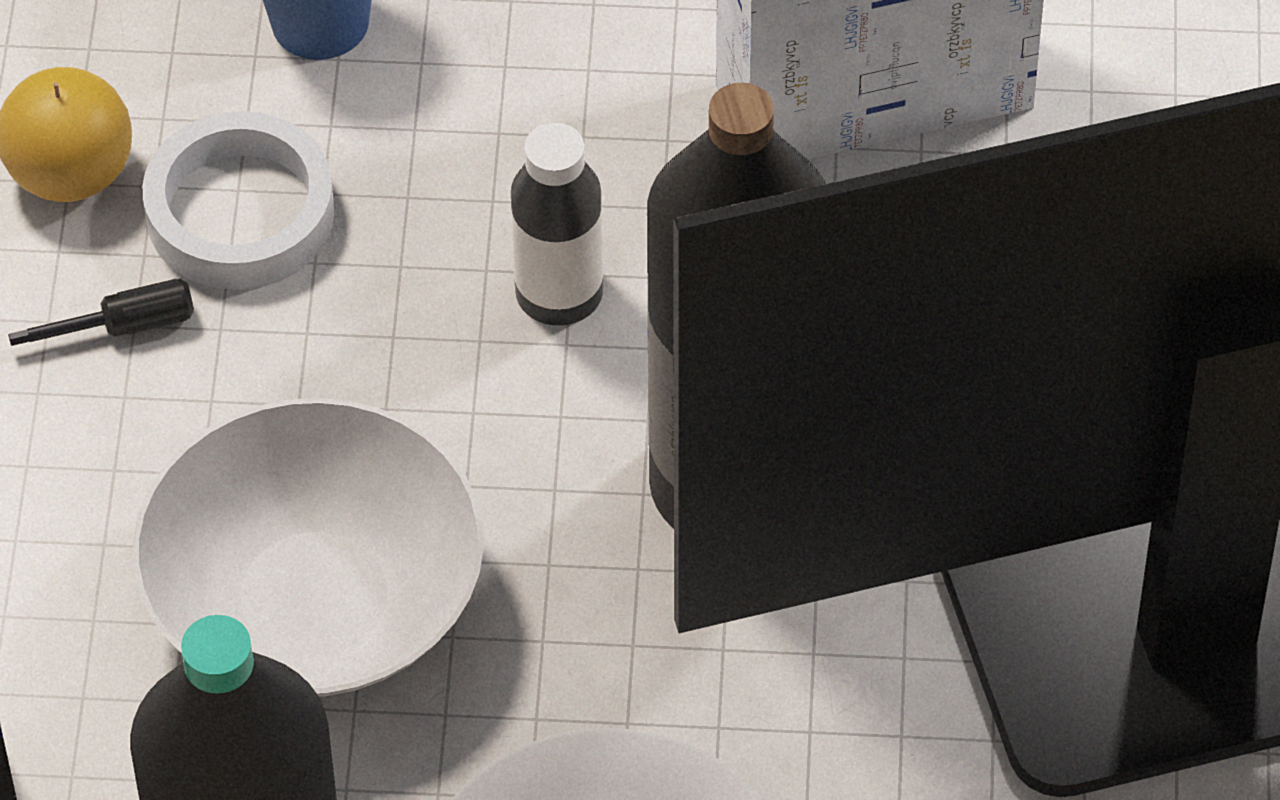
Euclidean the bowl at (313, 538)–the bottle at (557, 228) (metres):
0.20
depth to the screwdriver at (123, 313) (metres):
2.64
depth reading for the bowl at (313, 538) (metres):
2.58
the bottle at (557, 228) distance from lens (metres):
2.58
viewer distance to the spot at (154, 324) (metres):
2.64
camera range to the spot at (1070, 598) (metres):
2.55
the screwdriver at (123, 313) / the spot at (838, 48) distance (metres):
0.40
